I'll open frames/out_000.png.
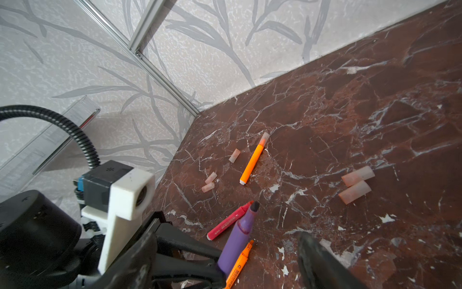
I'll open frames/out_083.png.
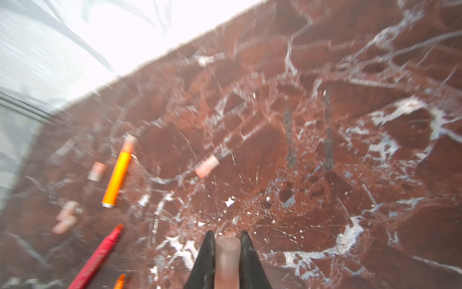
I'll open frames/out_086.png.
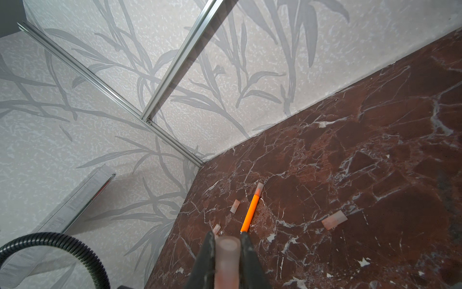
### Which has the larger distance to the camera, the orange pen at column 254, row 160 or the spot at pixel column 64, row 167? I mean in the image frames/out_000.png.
The spot at pixel column 64, row 167

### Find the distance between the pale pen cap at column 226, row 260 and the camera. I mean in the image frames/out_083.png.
About 71 mm

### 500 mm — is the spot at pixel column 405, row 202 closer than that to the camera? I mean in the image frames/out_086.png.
Yes

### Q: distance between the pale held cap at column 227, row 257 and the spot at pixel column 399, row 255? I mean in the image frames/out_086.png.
About 265 mm

